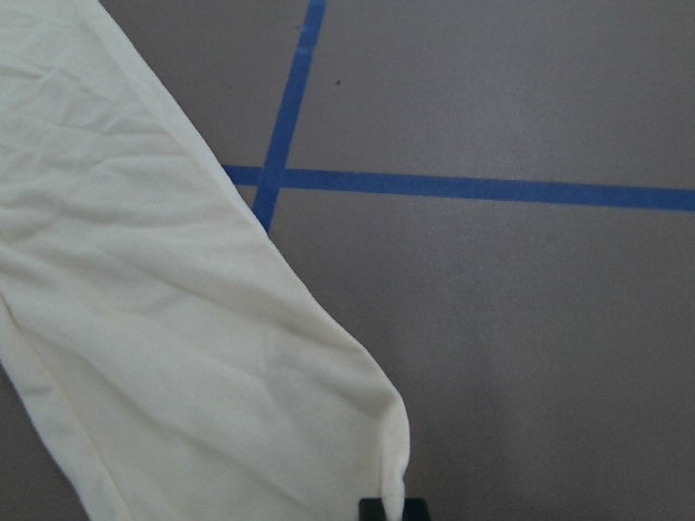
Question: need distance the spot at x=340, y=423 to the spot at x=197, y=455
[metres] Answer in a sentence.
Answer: Measured point to point, the spot at x=340, y=423 and the spot at x=197, y=455 are 0.050 m apart.

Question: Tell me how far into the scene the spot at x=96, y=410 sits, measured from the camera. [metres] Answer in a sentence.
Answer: From the lens, the spot at x=96, y=410 is about 0.181 m away.

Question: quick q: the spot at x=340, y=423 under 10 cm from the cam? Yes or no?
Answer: No.

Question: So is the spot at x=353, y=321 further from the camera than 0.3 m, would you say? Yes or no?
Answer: No.

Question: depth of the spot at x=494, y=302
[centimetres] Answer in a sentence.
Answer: The depth of the spot at x=494, y=302 is 18.6 cm.

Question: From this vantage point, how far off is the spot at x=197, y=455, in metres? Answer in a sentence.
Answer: The spot at x=197, y=455 has a depth from the camera of 0.170 m.

